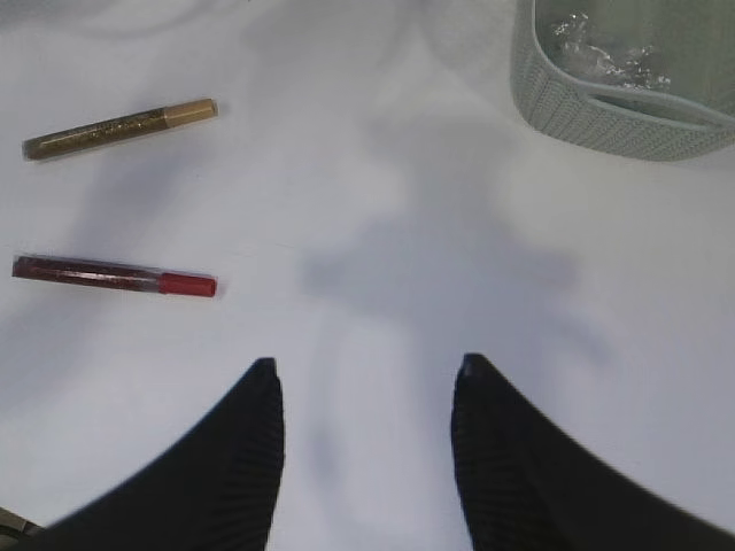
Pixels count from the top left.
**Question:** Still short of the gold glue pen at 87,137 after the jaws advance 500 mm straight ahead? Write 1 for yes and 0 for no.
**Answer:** 0

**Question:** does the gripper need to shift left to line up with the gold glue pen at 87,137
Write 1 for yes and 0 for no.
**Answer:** 1

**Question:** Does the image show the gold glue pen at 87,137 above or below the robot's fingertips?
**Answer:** above

